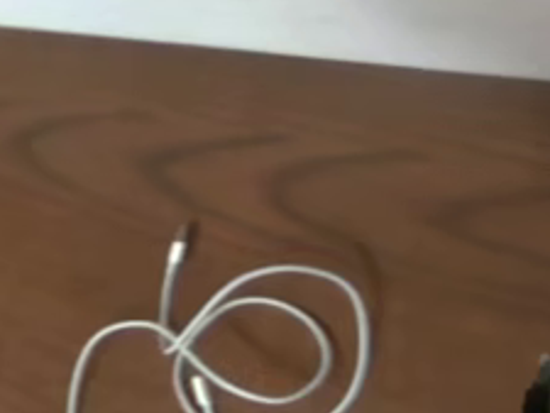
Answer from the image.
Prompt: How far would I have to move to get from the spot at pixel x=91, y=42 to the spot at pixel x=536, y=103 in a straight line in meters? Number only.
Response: 0.328

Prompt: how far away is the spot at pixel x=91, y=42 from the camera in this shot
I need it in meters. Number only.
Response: 0.628

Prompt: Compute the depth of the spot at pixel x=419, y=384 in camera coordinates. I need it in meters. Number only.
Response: 0.481

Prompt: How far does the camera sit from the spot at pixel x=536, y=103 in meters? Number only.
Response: 0.547

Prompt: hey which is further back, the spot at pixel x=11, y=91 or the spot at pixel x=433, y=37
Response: spot at pixel x=11, y=91

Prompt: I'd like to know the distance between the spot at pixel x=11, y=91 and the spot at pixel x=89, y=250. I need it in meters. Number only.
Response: 0.169

